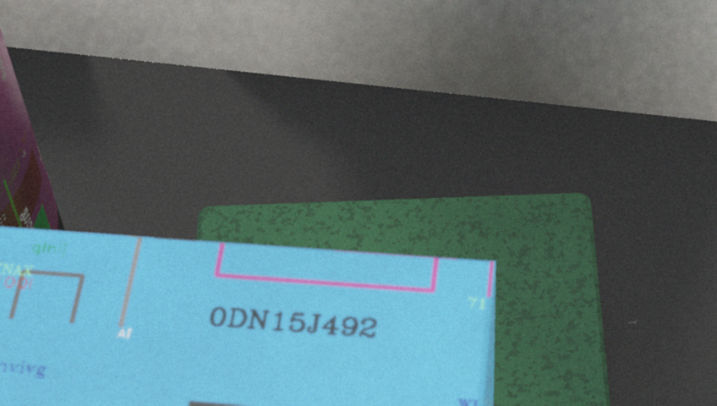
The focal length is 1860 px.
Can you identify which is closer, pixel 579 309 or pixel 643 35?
pixel 579 309

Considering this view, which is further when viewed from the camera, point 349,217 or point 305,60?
point 305,60

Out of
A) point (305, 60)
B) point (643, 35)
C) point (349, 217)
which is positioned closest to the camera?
point (349, 217)

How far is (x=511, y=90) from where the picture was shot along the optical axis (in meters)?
0.500

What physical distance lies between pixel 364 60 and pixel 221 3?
41 mm

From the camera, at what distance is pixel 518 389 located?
407mm

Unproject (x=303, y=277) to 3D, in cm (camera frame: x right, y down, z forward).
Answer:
(-0.8, 1.1, 28.2)

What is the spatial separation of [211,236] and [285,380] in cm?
16.5

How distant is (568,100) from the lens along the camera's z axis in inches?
19.65

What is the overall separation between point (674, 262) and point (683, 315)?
16 mm

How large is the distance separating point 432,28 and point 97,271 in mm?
216

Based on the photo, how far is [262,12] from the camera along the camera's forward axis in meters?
0.491

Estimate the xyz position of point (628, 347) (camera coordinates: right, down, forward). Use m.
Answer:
(0.066, 0.035, 0.458)

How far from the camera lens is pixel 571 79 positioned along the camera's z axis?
49.2 centimetres

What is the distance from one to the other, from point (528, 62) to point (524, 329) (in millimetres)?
98

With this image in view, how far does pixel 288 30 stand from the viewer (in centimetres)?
49.6

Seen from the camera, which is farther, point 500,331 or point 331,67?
point 331,67

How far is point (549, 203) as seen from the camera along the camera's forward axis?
0.435 m

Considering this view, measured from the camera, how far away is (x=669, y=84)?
1.596 feet

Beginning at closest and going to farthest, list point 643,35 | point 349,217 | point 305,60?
1. point 349,217
2. point 643,35
3. point 305,60

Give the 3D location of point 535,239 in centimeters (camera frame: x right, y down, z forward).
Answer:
(4.1, 0.8, 42.9)

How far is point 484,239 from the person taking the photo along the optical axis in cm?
43.0

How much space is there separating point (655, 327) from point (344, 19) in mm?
114
